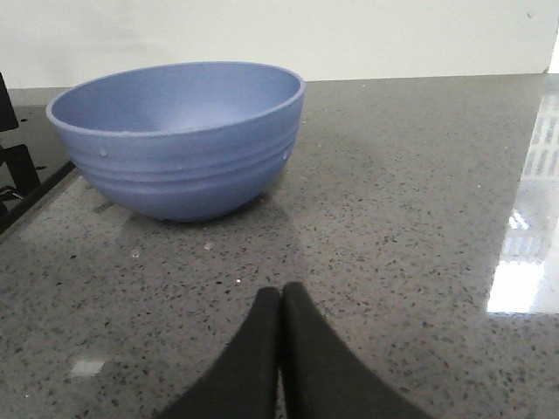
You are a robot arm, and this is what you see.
The remaining forward travel before the fingers are even with the bowl at (177,141) is 9 cm.
To line the gripper up with the bowl at (177,141), it should move 5 cm to the left and 3 cm up.
